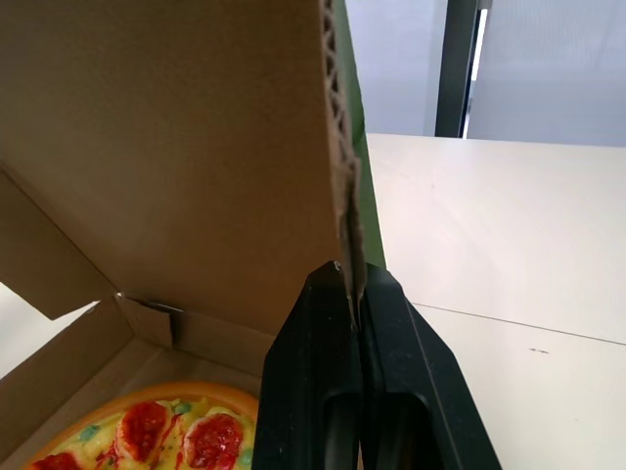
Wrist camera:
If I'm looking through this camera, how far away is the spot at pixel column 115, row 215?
About 7.2 in.
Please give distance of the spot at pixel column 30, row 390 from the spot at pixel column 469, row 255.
About 14.0 in.
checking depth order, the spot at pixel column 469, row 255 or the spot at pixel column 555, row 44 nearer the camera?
The spot at pixel column 469, row 255.
